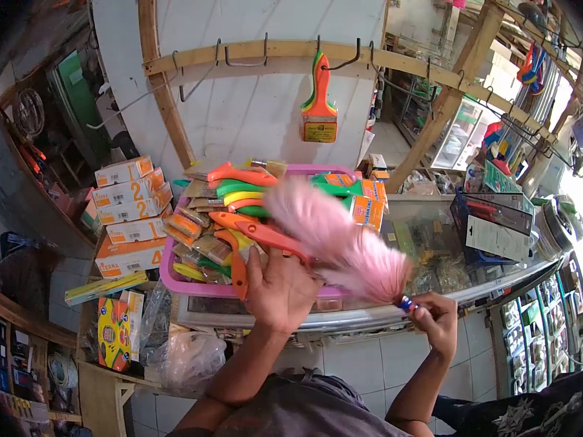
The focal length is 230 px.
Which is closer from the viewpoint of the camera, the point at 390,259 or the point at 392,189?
the point at 390,259

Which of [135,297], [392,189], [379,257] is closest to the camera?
[379,257]

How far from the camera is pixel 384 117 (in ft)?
9.43

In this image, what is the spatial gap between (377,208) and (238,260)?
274 millimetres

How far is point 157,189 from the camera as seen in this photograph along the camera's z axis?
0.57 meters

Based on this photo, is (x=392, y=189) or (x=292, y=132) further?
(x=392, y=189)

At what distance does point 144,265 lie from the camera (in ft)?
1.71

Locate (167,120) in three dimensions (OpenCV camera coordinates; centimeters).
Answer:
(-32.4, -25.8, 48.0)

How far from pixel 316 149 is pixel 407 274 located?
42.7 centimetres

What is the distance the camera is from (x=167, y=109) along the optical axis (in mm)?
454

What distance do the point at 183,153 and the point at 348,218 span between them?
504 mm

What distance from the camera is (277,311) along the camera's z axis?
280mm

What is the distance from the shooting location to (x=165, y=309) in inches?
20.14

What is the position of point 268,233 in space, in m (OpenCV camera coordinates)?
(-0.032, 0.021, 0.305)

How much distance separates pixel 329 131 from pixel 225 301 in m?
0.44

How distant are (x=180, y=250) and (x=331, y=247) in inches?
11.16

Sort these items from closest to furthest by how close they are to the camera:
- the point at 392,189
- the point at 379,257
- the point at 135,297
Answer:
the point at 379,257 < the point at 135,297 < the point at 392,189

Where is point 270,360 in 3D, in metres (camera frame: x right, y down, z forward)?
(-0.034, 0.221, 0.299)

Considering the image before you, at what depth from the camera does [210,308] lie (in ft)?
1.53

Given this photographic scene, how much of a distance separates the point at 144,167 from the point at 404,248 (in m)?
0.88

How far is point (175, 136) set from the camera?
0.52 m

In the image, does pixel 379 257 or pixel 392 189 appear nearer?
pixel 379 257

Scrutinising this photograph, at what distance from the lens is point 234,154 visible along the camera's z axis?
622 millimetres
